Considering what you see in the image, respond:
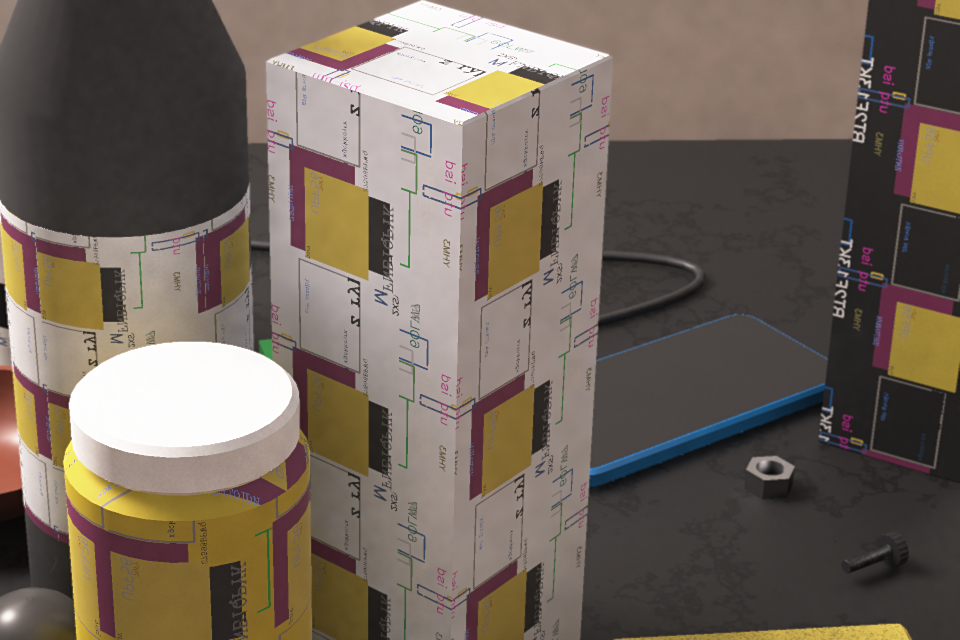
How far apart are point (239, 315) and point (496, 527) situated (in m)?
0.104

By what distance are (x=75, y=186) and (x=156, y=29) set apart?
51mm

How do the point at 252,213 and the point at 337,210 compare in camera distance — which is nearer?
the point at 337,210

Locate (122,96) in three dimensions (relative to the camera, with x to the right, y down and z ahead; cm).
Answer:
(-10.1, -6.3, 61.4)

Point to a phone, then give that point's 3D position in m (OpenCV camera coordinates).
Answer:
(696, 392), at (0.085, 0.028, 0.847)

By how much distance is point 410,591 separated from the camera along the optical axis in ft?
2.131

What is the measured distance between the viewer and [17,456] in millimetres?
800

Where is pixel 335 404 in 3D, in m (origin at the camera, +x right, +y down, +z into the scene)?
(-0.043, 0.025, 0.641)

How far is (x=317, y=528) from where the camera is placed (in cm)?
66.7

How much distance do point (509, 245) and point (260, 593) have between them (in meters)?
0.118

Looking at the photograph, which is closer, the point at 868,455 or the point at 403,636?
the point at 403,636

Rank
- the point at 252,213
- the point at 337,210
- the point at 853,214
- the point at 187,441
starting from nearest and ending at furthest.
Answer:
the point at 187,441 < the point at 337,210 < the point at 853,214 < the point at 252,213

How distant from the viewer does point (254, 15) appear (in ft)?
3.929

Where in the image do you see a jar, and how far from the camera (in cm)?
(189,498), 57.3 cm

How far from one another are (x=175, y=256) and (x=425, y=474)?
0.098 metres

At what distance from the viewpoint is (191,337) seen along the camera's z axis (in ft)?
2.146

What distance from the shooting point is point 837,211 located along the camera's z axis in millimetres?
1022

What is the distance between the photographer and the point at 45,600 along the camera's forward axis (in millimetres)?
659

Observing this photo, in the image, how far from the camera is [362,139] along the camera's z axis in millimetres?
595
